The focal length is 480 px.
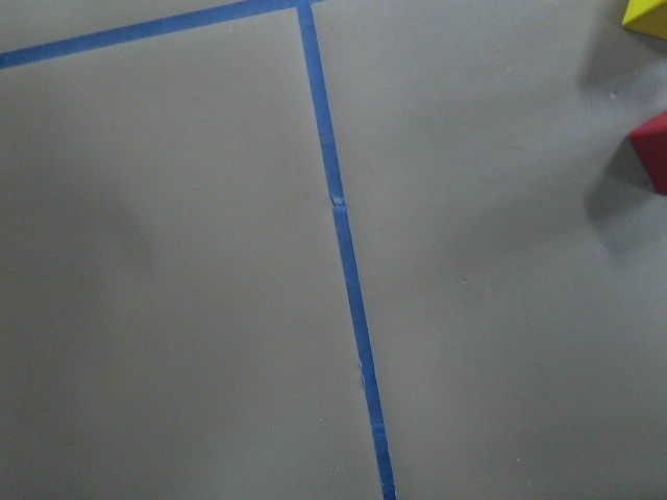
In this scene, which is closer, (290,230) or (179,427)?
(290,230)

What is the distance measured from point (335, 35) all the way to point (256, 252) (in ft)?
0.498

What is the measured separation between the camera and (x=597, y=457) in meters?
0.347

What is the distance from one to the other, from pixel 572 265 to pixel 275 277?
0.203m

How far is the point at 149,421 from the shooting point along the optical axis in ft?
1.163

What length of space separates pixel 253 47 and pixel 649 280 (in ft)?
1.012

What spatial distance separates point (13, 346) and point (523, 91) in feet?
1.304

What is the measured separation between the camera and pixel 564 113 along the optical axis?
31.5 centimetres

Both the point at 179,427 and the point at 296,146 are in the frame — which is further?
the point at 179,427

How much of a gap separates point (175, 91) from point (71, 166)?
0.089m

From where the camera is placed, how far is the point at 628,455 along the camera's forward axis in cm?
34.6

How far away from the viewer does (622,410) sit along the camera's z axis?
342mm

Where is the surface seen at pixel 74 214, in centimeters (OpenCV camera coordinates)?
(-18.0, -2.7, 33.6)

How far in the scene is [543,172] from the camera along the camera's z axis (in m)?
0.321

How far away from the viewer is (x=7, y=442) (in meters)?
0.360

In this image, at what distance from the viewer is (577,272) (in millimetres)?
330

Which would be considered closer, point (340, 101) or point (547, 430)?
point (340, 101)

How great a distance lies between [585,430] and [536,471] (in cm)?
4.6

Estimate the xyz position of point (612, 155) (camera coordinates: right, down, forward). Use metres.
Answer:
(0.183, -0.064, 0.318)

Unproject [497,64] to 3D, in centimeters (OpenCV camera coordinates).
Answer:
(10.6, -12.2, 31.2)

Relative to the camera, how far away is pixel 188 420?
0.353m
